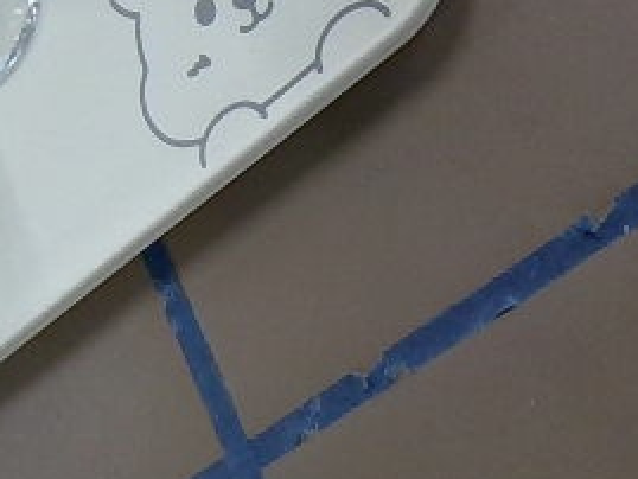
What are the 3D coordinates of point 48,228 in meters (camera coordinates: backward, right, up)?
(-0.394, -0.091, 0.003)

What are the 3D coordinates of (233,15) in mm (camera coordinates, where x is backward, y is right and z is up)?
(-358, -26, 70)

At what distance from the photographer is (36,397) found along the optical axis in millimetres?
390

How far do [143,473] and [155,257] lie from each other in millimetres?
70

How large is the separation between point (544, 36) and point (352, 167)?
0.223 feet

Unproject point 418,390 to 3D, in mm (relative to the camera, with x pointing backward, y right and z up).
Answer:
(-303, 28, -42)

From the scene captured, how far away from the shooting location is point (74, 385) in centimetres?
38.0

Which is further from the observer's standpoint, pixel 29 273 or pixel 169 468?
pixel 29 273

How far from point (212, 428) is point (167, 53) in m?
0.12

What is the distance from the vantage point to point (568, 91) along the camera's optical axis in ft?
0.95

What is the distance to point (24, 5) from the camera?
0.41 m

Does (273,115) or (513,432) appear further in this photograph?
(273,115)

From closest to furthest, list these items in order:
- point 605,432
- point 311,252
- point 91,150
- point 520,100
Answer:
point 605,432 < point 520,100 < point 311,252 < point 91,150

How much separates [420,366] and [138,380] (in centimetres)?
10.5

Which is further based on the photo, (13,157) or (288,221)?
(13,157)

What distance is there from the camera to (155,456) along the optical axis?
0.36 meters

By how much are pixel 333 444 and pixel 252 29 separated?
0.13 m

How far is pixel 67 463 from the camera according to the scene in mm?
378

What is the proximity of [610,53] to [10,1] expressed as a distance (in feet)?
0.75

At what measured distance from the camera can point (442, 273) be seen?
0.997 ft

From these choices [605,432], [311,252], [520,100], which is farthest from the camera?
[311,252]

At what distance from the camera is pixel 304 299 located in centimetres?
33.0

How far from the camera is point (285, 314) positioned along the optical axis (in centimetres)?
33.3
